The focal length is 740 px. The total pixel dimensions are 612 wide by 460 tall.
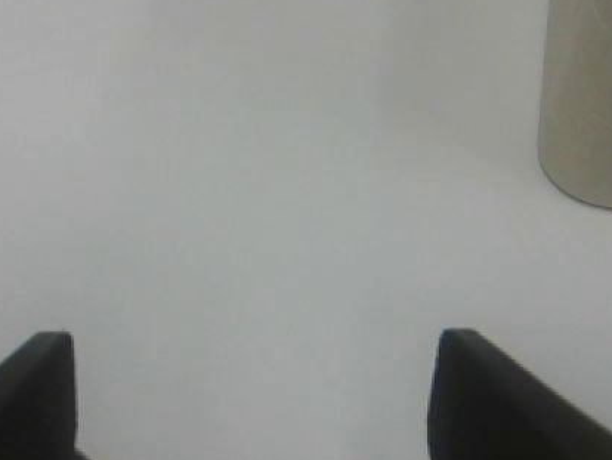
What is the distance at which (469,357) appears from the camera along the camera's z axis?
10.8cm

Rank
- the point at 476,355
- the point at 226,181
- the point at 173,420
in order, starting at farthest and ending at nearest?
the point at 226,181, the point at 173,420, the point at 476,355

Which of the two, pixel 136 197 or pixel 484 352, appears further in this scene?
pixel 136 197

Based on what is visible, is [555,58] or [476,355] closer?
[476,355]

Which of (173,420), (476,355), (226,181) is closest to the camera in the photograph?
(476,355)

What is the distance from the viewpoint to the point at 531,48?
44.8cm

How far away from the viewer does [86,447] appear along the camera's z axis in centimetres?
32.2

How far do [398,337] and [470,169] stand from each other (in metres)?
0.107

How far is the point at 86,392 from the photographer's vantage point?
33.4 cm

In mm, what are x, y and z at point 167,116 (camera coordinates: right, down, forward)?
(-79, -65, 414)

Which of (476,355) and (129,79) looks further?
(129,79)

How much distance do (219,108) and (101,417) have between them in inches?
7.15

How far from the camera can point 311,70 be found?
0.435 m

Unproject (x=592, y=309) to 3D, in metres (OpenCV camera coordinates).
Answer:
(0.134, 0.037, 0.366)

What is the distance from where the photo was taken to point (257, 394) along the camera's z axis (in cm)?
33.9

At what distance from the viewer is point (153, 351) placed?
0.346 metres

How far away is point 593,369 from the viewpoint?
352 mm

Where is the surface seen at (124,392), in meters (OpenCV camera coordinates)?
(-0.082, 0.074, 0.336)

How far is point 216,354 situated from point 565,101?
0.201 metres

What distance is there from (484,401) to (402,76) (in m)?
0.354

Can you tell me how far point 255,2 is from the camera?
1.510 ft

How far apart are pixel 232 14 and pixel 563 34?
0.193 meters

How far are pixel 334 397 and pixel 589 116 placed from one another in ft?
0.555
